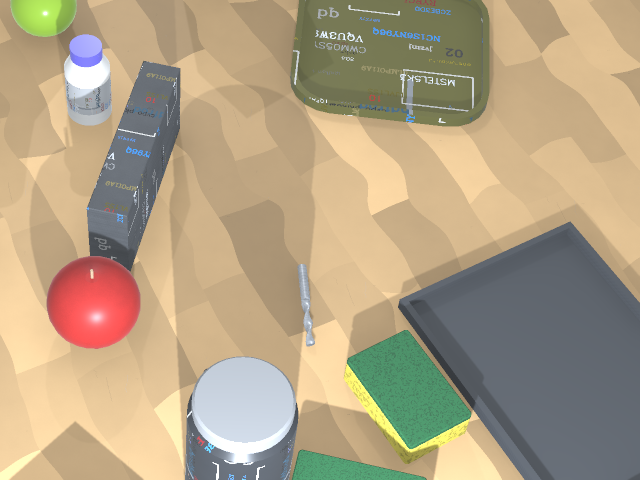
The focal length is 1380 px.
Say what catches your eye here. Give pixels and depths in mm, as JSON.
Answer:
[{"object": "sponge", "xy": [406, 396], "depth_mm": 1149}]

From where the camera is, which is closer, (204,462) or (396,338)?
(204,462)

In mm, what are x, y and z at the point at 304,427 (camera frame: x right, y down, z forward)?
(-13, 157, 1160)

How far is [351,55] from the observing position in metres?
1.42

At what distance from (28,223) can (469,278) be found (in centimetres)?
40.6

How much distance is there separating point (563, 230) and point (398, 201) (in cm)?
15.7

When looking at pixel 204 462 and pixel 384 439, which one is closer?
pixel 204 462

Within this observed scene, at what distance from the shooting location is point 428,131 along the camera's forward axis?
137.4cm

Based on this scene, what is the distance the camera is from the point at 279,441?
1.01 meters

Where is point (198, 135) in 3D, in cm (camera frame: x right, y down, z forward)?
(-11.8, -10.2, 134.4)

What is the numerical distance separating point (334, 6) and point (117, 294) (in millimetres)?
472

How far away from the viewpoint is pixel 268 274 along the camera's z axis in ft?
4.11

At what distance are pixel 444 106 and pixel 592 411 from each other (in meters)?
0.36

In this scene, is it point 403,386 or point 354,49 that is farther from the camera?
point 354,49

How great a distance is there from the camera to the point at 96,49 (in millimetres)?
1281

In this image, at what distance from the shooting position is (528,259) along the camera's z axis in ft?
4.21

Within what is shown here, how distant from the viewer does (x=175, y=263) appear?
125.0 cm

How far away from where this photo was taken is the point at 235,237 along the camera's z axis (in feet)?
4.18
